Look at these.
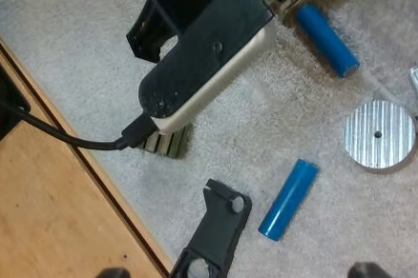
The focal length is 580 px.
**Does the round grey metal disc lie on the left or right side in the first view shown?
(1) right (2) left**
1

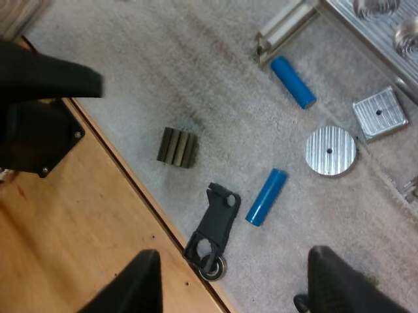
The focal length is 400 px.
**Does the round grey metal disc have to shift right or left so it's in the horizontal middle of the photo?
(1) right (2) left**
2

